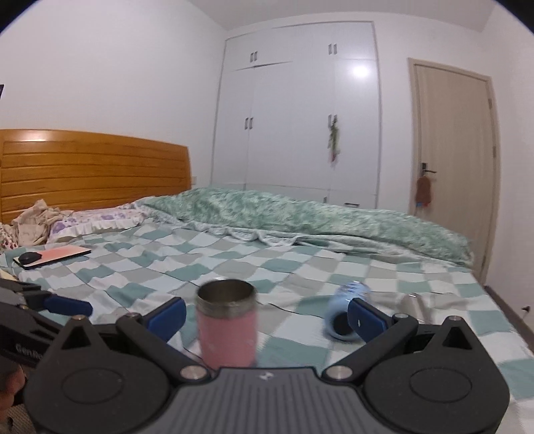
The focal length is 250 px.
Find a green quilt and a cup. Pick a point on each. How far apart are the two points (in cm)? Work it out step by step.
Green quilt: pixel (317, 217), depth ≈ 107.1 cm
Cup: pixel (227, 329), depth ≈ 27.3 cm
Offset across the image ≈ 33.4 cm
Depth offset = 107.1 − 27.3 = 79.8 cm
Straight-line distance = √(offset across the image² + depth offset²) = √(33.4² + 79.8²) = 86.5 cm
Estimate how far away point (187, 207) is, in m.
1.360
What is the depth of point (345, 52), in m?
1.786
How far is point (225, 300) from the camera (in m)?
0.318
